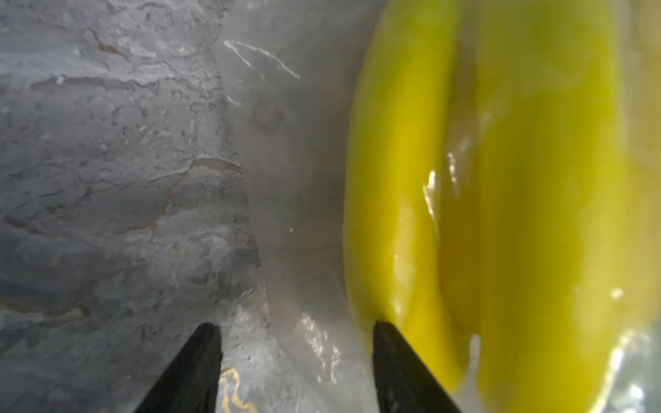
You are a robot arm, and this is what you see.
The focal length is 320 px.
Depth reading at the surface at (233, 108), in mm? Answer in JSON.

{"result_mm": 114}

The surface at (14, 91) — depth, in mm? Answer in JSON.

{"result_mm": 79}

i need the depth for the surface at (284, 198)
I need it in mm. Answer in JSON.

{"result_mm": 130}

I'm wondering how far the surface at (33, 405) is from the surface at (146, 345). I need it in mm. Answer in JSON.

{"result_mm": 30}

How much distance separates the camera from the surface at (231, 151), in mm? Answer in JSON.

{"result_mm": 115}

What's the camera's distance to the surface at (146, 345), in mm? Answer in JSON.

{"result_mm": 107}

Tell me how far into the scene the surface at (33, 405) sits, measured from the camera. I need it in mm. Answer in JSON.

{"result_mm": 92}

camera to the surface at (172, 243) distance pls
I need it in mm. Answer in JSON.

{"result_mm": 108}

